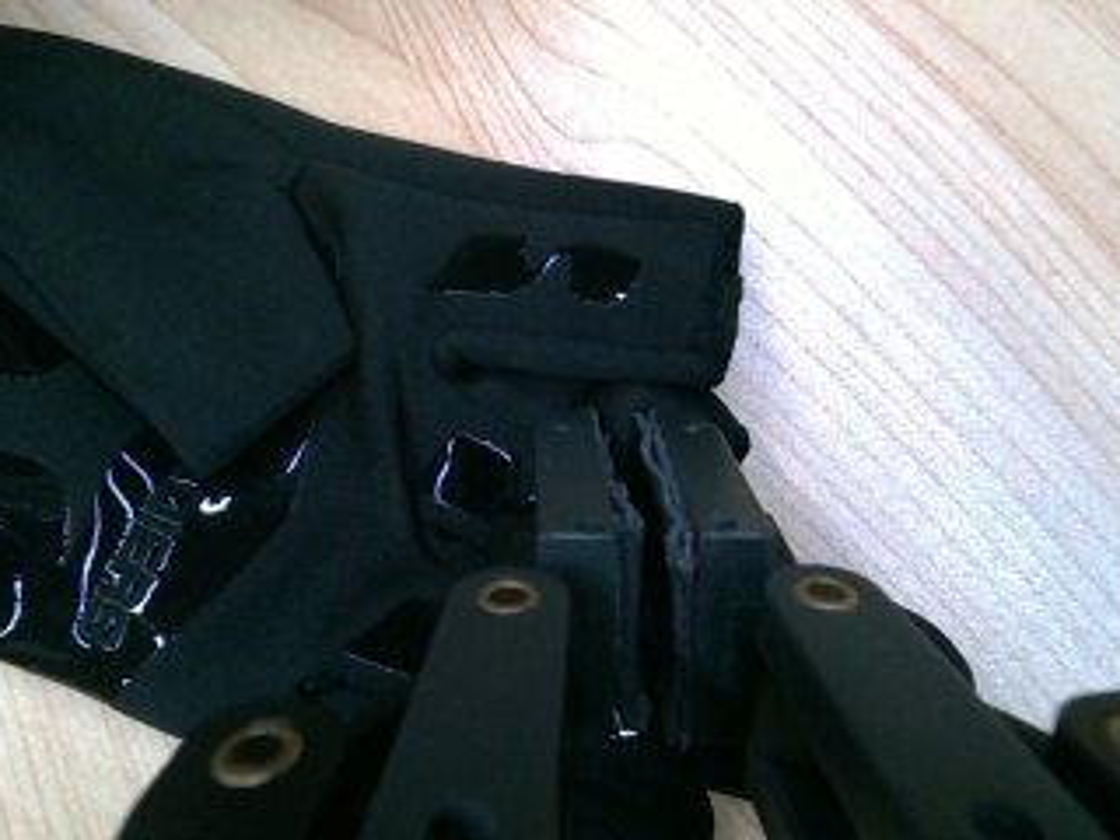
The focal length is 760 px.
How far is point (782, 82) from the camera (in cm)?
13.1
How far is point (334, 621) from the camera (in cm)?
9.5
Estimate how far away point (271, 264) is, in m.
0.11
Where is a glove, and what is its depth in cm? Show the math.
Location: (218, 323)
Endpoints: (144, 720), (294, 112)
Apparent size = √((294 − 144)² + (720 − 112)²) = 626 px
Real size ≈ 9.2 cm
Distance = focal length × real size / apparent size = 760 × 9.2 / 626 = 11.2 cm
